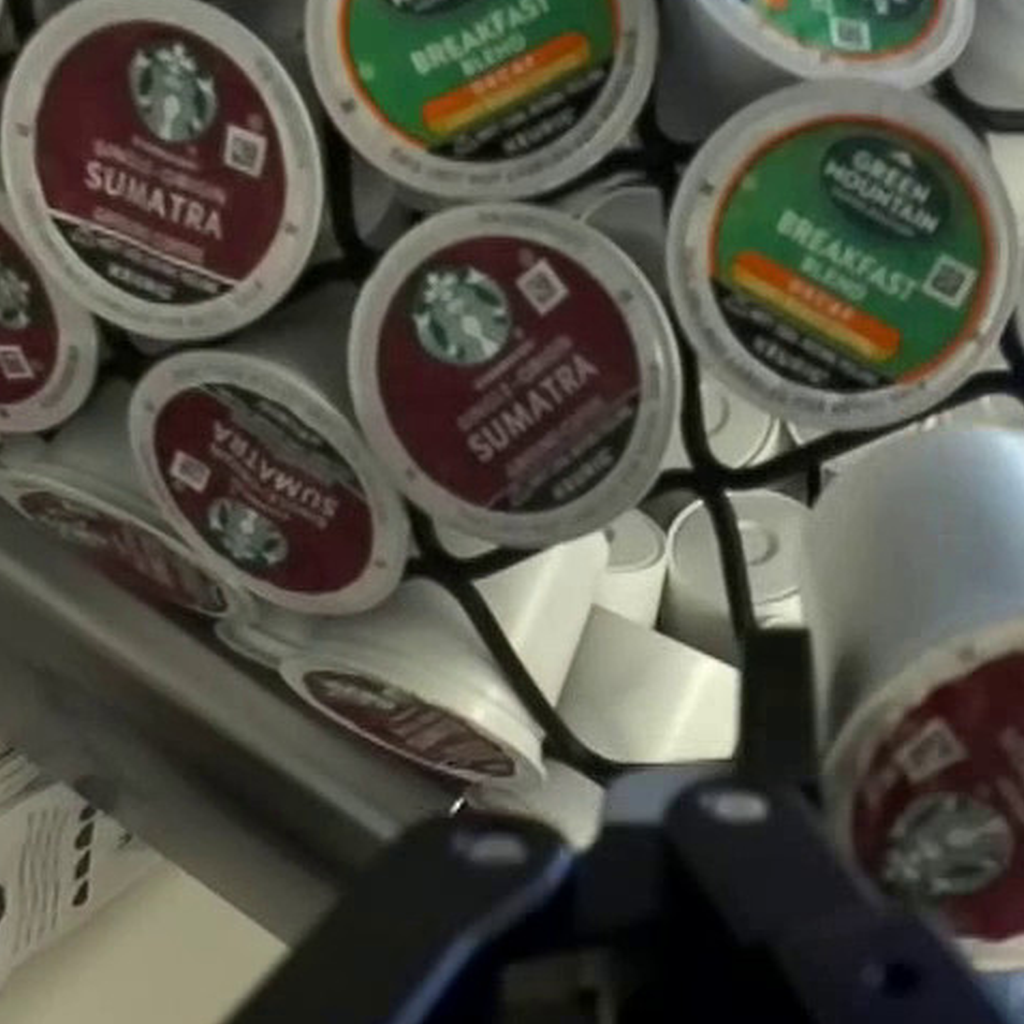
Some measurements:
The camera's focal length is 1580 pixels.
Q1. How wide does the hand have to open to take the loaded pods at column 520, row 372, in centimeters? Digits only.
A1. 4.8

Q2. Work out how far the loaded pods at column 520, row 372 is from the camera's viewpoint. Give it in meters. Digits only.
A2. 0.226

